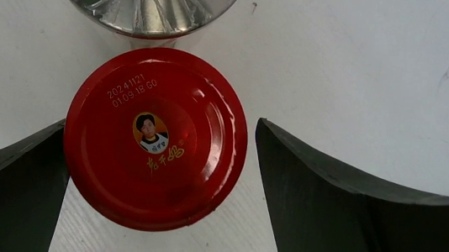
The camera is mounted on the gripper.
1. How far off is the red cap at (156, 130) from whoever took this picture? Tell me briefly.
The range from the camera to the red cap at (156, 130) is 12 centimeters.
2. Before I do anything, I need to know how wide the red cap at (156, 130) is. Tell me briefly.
In reality, the red cap at (156, 130) is 6 centimeters wide.
